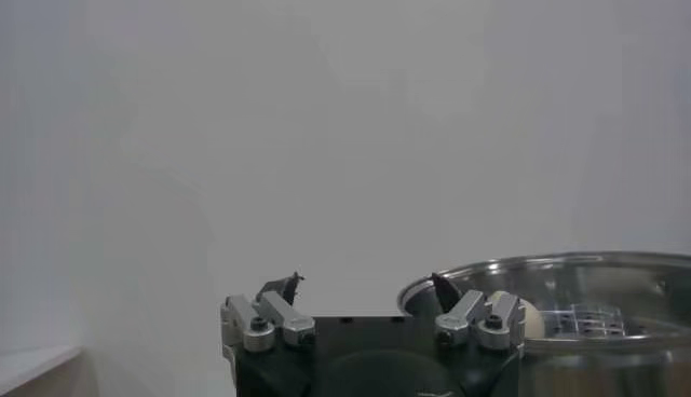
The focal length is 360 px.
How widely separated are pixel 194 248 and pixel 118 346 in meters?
0.235

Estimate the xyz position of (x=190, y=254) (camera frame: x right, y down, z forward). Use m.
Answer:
(-0.287, 0.099, 0.649)

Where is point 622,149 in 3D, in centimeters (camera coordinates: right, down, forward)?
(50.5, -9.3, 64.5)

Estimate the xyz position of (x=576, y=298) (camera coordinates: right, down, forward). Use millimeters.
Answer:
(274, 118, 422)

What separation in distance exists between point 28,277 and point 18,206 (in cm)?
13.2

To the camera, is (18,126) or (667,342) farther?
(18,126)

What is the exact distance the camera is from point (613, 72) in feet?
2.104

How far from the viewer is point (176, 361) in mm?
655

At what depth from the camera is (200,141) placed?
2.104ft

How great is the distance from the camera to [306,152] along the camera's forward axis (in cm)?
64.4

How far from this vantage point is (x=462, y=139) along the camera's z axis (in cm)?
64.1

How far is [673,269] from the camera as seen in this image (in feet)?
1.167

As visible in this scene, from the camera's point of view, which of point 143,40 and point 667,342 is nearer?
point 667,342

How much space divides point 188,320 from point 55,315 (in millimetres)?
247

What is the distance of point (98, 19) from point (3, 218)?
15.65 inches

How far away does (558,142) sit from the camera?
2.104 feet

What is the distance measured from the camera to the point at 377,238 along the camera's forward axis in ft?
2.129

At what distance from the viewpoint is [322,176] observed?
646 millimetres

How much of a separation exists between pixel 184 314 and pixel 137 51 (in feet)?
1.589

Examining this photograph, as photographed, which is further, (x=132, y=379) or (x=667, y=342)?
(x=132, y=379)

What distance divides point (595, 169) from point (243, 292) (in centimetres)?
68.3
